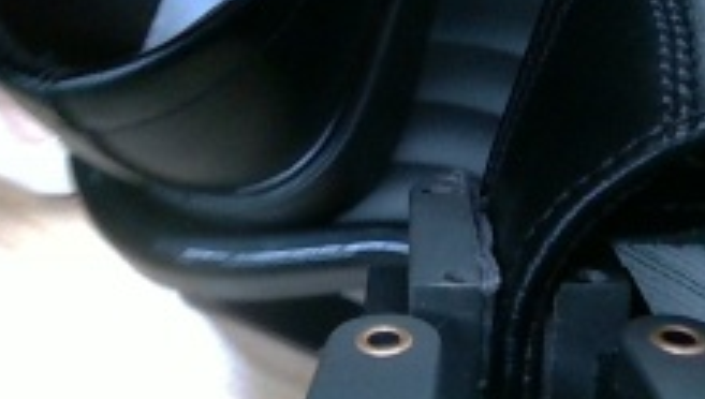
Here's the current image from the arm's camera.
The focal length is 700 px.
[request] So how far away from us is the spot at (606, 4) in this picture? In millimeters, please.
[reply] 94 mm
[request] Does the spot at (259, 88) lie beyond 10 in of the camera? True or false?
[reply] false
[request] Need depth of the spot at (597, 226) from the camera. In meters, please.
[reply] 0.082 m
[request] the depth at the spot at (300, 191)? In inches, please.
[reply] 7.2 in
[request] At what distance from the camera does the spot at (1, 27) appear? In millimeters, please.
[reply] 139 mm
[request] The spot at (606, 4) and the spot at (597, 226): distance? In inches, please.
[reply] 1.3 in
